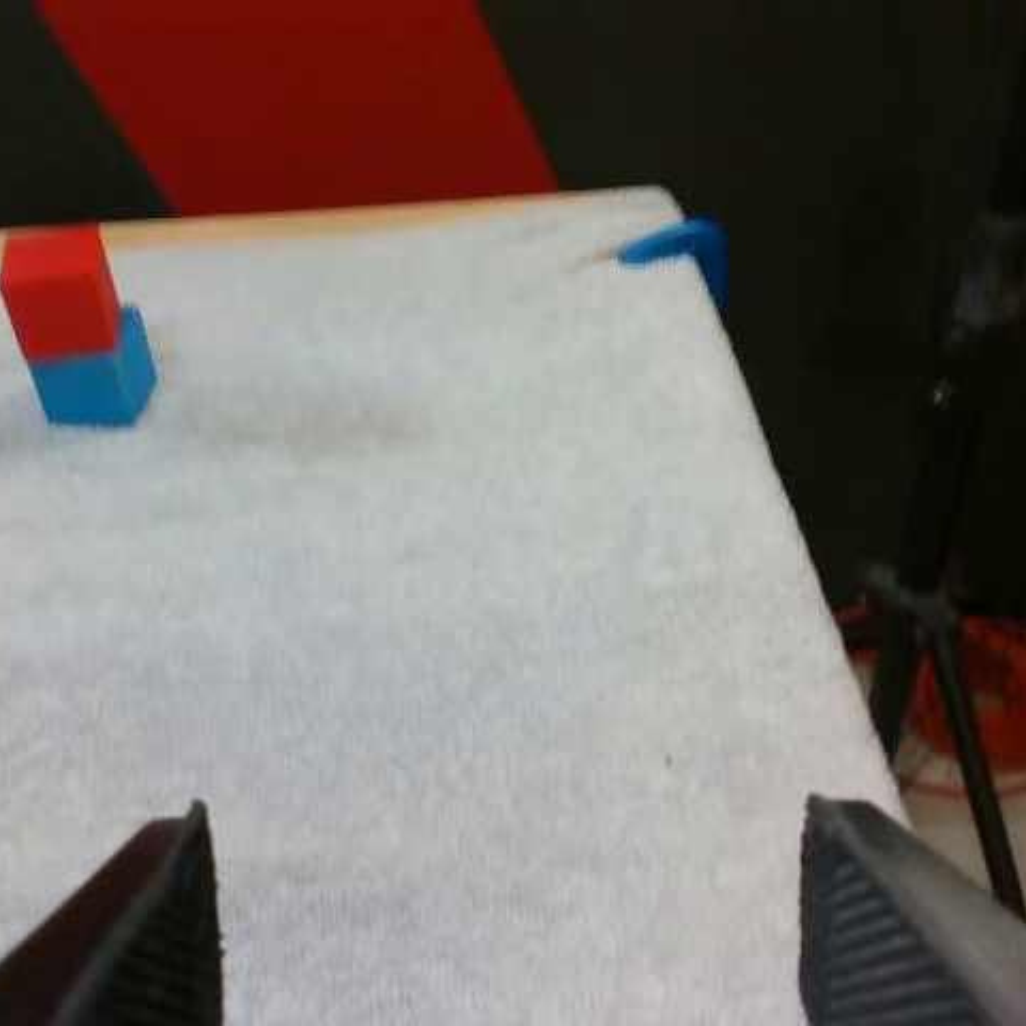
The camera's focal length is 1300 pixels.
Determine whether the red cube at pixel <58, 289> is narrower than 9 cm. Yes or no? yes
